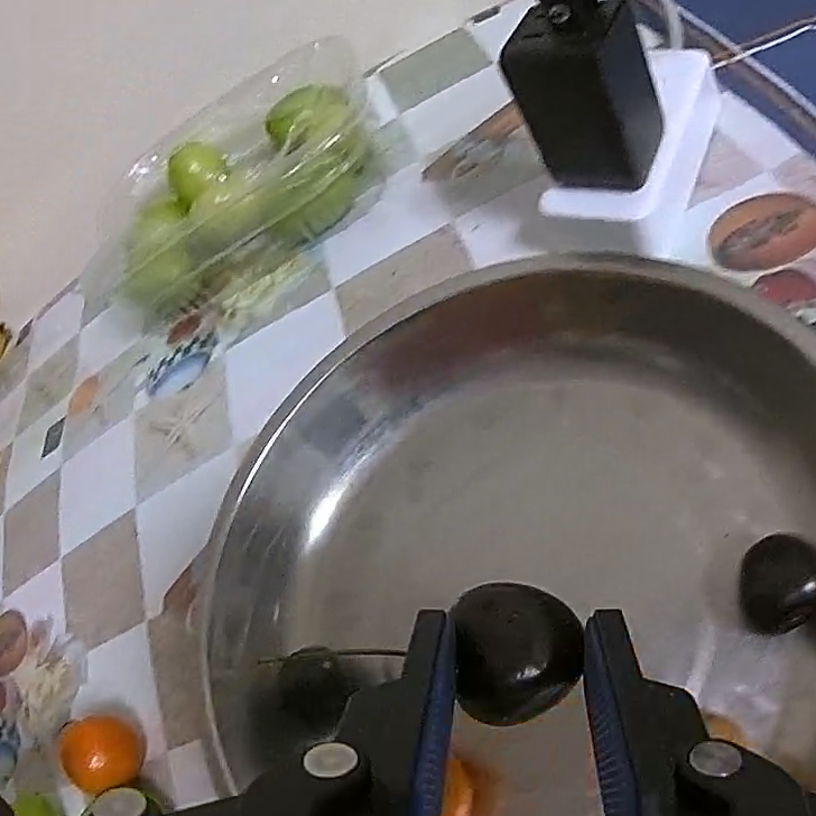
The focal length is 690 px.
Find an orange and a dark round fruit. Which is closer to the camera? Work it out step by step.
Orange: at (100, 749), depth ≈ 21.8 cm
Dark round fruit: at (517, 632), depth ≈ 12.2 cm
Compare the depths: 12.2 < 21.8
Closer: dark round fruit
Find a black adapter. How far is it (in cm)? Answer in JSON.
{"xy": [573, 61], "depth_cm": 19.2}
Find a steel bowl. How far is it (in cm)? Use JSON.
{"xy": [592, 429], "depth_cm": 23.6}
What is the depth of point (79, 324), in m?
0.414
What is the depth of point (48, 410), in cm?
37.9
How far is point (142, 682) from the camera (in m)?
0.259
